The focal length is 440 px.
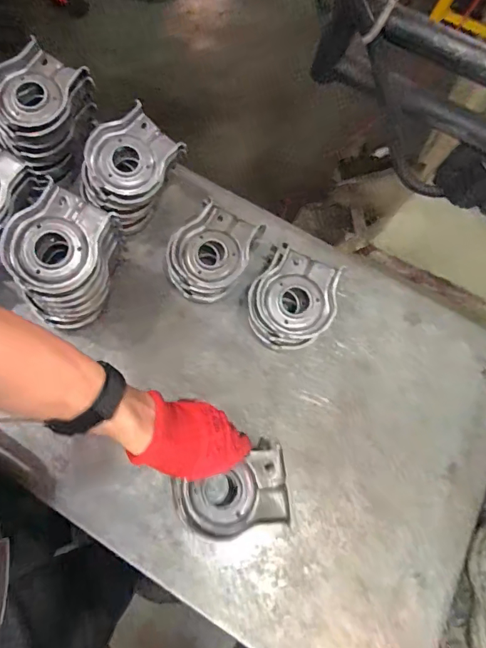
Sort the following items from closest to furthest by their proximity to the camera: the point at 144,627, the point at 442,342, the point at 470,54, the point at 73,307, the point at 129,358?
the point at 470,54 → the point at 73,307 → the point at 129,358 → the point at 442,342 → the point at 144,627

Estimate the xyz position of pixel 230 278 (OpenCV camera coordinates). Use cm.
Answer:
(-2.0, -6.6, 59.8)

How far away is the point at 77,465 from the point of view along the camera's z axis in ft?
1.781

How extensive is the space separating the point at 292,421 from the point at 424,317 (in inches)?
9.90

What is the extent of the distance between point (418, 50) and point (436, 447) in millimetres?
485

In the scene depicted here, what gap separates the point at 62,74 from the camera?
1.868 ft

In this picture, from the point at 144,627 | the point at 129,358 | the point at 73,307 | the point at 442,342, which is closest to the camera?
the point at 73,307

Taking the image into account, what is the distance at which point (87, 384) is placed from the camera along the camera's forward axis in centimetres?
36.3

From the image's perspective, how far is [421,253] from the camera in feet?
2.228

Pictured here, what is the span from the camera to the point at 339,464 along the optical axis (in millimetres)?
598

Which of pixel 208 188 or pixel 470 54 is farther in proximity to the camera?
pixel 208 188

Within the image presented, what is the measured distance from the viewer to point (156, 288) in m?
0.638

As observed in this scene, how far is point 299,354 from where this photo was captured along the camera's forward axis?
0.624 m

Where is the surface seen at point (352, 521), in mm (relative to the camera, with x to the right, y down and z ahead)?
(129, 236, 573)

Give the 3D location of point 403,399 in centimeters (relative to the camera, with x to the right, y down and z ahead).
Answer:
(21.7, 9.8, 64.0)

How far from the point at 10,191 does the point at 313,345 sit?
45.8 centimetres

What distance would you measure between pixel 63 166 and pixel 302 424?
50.5 centimetres

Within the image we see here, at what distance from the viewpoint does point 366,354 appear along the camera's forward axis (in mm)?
643

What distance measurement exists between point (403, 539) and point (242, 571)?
0.199m

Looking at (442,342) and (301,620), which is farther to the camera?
(442,342)

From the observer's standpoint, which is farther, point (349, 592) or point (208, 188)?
point (208, 188)

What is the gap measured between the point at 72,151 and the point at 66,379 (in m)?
0.421

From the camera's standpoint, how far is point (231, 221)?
634mm
